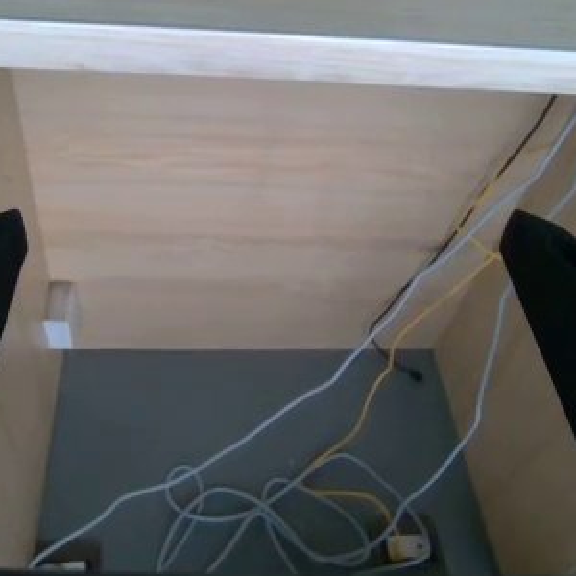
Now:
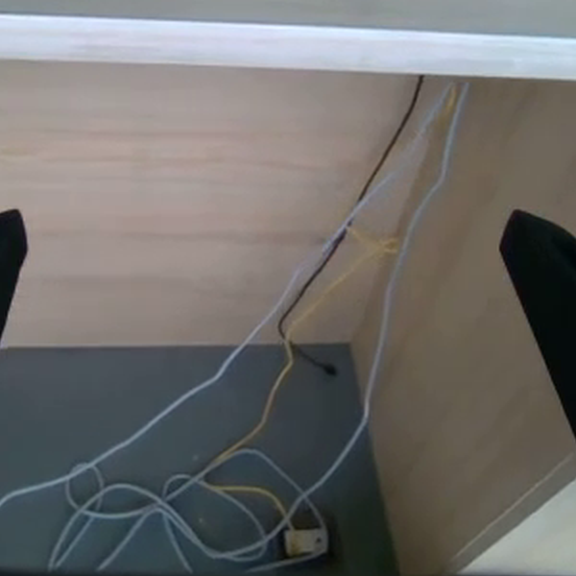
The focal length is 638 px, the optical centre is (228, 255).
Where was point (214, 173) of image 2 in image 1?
[333, 181]
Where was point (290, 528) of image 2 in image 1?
[395, 534]
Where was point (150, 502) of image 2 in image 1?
[253, 505]
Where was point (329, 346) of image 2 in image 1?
[414, 352]
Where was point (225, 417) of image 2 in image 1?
[317, 422]
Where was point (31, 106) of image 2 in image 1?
[166, 112]
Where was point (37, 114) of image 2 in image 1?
[171, 120]
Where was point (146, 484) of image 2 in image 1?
[246, 488]
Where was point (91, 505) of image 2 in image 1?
[193, 509]
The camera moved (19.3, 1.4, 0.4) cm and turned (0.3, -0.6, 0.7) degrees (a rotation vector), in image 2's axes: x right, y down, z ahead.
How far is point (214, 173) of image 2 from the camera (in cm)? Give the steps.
Match in image 1: (333, 181)
Lens distortion: small
Without the rotation = (333, 181) rotated by (-0.3, 0.6, -0.7) degrees = (339, 183)
Disparity in x = 339 − 214 = 125 px
Pixels from centre = 339 − 228 = 111 px
Depth = (focal length × move right − pixels from centre × move ahead) / disparity = (638 × 19.3 − 111 × 0.4) / 125 = (12313.4 − 44.4) / 125 = 12269 / 125 = 98.2 cm
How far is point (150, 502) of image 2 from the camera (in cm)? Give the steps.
Match in image 1: (253, 505)
Lens distortion: small
Without the rotation = (253, 505) rotated by (-0.3, 0.6, -0.7) degrees = (263, 509)
Disparity in x = 263 − 150 = 113 px
Pixels from centre = 263 − 228 = 35 px
Depth = (focal length × move right − pixels from centre × move ahead) / disparity = (638 × 19.3 − 35 × 0.4) / 113 = (12313.4 − 14) / 113 = 12299.4 / 113 = 108.8 cm
